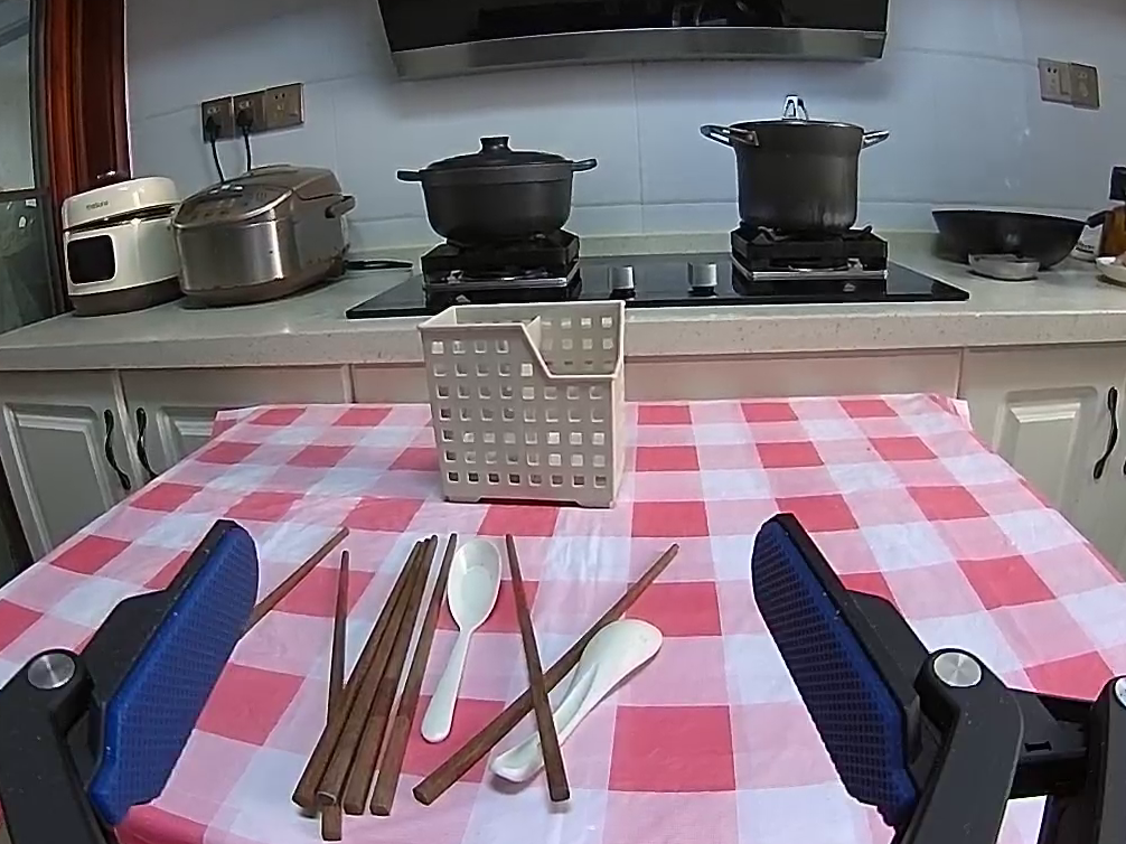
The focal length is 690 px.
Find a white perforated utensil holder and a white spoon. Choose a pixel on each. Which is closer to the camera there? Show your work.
White perforated utensil holder: at (524, 385), depth ≈ 51.4 cm
White spoon: at (624, 648), depth ≈ 34.0 cm
Comparison: 34.0 < 51.4
Closer to the camera: white spoon
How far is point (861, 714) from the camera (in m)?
0.070
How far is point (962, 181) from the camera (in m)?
1.151
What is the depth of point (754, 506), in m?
0.499
